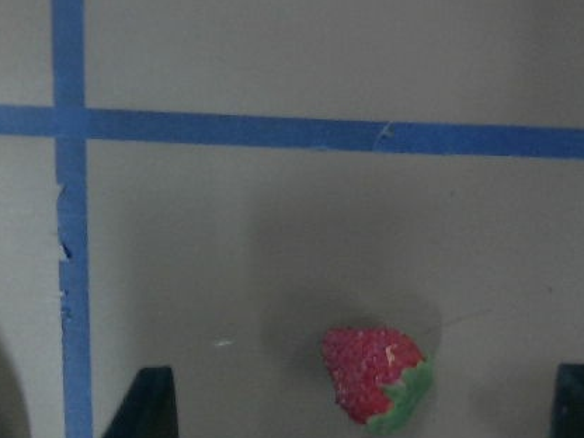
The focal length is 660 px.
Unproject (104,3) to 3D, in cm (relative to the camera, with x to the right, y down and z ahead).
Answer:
(-5.5, -6.4, 19.8)

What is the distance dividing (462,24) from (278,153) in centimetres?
6.8

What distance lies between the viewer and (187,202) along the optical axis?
212mm

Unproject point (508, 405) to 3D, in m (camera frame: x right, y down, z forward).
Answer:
(0.075, 0.065, 0.225)

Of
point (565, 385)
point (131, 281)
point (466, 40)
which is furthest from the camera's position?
point (131, 281)

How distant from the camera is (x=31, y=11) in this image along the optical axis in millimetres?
199

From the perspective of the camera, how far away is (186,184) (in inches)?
8.28

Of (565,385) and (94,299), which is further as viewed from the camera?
(94,299)

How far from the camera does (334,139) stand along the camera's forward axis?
0.672 feet

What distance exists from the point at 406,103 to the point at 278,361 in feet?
0.32

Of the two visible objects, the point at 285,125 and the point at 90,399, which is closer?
the point at 285,125

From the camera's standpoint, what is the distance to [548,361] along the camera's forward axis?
220 mm

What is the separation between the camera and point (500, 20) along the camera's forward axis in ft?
0.64

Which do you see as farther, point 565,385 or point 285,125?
point 285,125

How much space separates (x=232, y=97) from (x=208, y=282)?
61 millimetres

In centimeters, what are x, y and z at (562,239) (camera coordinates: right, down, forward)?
(8.8, 0.7, 21.0)

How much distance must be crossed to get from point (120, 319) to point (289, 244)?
0.06m

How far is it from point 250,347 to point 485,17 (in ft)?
0.42

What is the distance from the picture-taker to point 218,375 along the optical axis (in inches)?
8.90

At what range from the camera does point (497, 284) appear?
214 millimetres

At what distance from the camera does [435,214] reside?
0.21m

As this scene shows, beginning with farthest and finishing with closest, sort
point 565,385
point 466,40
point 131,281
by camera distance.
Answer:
1. point 131,281
2. point 466,40
3. point 565,385

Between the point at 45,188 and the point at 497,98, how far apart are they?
0.14 meters
